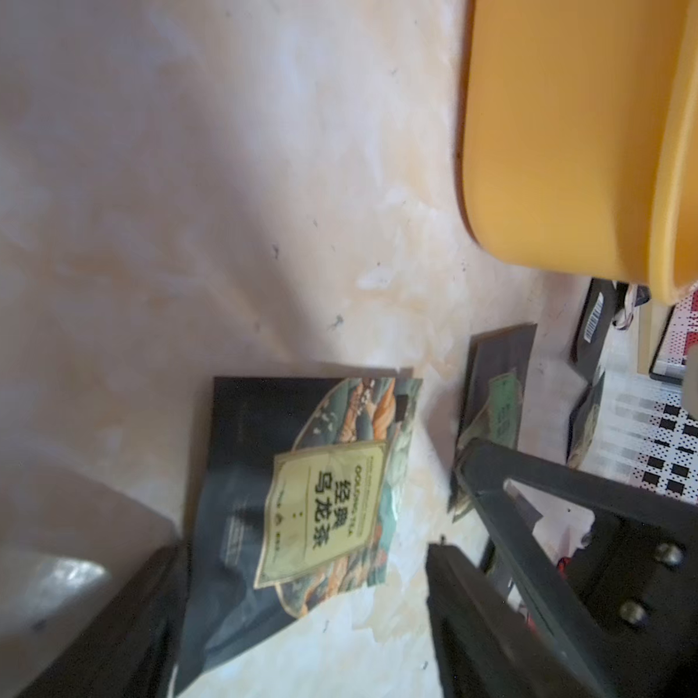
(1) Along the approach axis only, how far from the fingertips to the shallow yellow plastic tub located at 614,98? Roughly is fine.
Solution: 5 cm
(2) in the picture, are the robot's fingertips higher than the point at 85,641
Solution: yes
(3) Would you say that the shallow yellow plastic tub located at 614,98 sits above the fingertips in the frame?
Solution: yes
